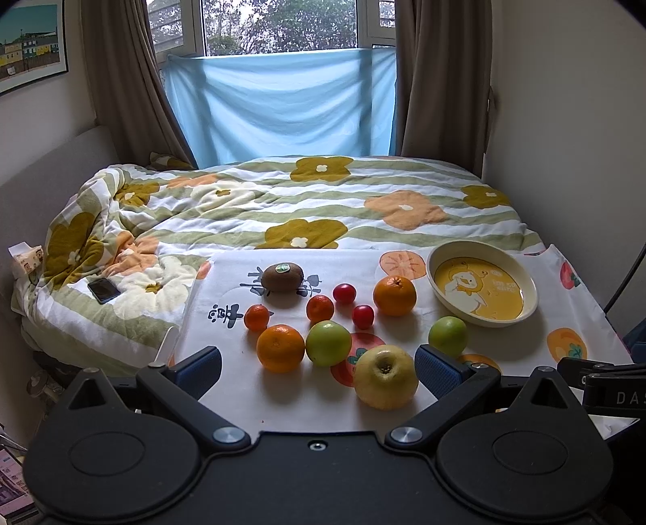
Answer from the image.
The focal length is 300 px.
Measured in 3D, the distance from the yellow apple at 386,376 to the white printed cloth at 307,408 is 10 cm.
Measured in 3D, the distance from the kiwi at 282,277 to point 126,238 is 83 cm.
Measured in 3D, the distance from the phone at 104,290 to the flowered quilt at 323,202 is 81 cm.
